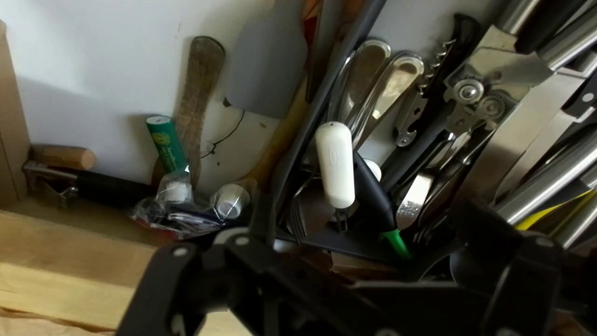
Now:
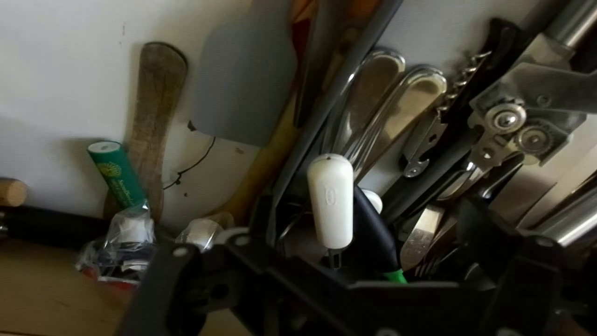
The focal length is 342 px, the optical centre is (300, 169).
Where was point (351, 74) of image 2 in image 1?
[348, 58]
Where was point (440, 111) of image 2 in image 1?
[422, 88]
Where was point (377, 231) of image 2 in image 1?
[375, 193]
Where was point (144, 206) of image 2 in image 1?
[186, 169]
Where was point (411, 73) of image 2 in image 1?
[396, 57]
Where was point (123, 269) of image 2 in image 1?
[169, 218]
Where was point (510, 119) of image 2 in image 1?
[471, 91]
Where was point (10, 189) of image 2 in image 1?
[83, 155]
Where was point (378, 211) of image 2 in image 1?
[378, 178]
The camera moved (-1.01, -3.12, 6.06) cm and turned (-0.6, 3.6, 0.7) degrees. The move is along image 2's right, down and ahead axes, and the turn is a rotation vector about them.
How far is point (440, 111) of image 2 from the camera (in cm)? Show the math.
Same point in image 1: (422, 88)
Lens distortion: small
With the camera's turn undone = (422, 88) rotated by (0.6, -3.6, -0.7) degrees = (398, 85)
Shift in x = 398 - 440 = -42 px
Pixels from centre = 398 - 300 = 98 px
Depth = (focal length * move right - pixels from centre * move ahead) / shift = (342 * (-1.01) - 98 * 6.06) / (-42) = (-345.42 - 593.88) / (-42) = -939.3 / (-42) = 22.4 cm
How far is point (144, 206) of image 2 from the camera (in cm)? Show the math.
Same point in image 1: (186, 169)
Lens distortion: small
With the camera's turn undone = (186, 169) rotated by (0.6, -3.6, -0.7) degrees = (162, 167)
Shift in y = 167 - 206 = -39 px
Pixels from centre = 167 - 169 = -2 px
Depth = (focal length * move down - pixels from centre * move ahead) / shift = (342 * (-3.12) - (-2) * 6.06) / (-39) = (-1067.04 - (-12.12)) / (-39) = -1054.92 / (-39) = 27.0 cm
